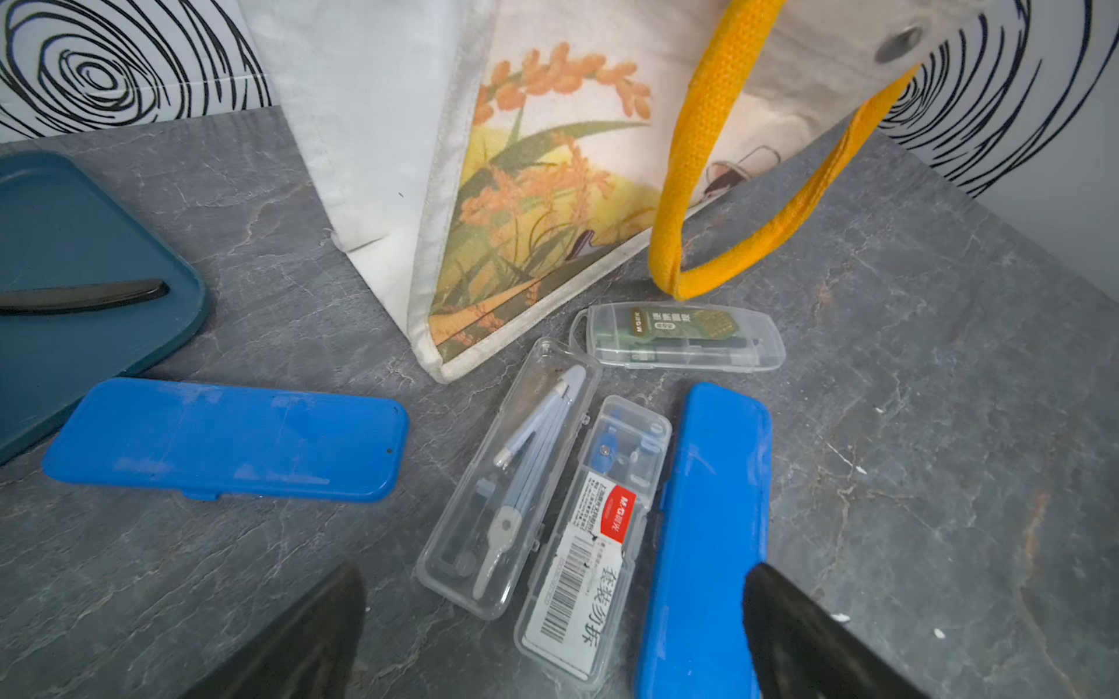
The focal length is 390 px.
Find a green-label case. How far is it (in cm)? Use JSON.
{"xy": [681, 336], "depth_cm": 25.2}
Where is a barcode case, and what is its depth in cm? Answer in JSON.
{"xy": [596, 538], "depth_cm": 18.8}
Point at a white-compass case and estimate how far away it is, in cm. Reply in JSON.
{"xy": [509, 479], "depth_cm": 20.4}
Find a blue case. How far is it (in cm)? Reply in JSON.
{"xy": [704, 532], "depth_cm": 19.5}
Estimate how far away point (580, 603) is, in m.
0.174
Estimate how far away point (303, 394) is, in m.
0.210
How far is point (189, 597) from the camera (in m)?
0.175
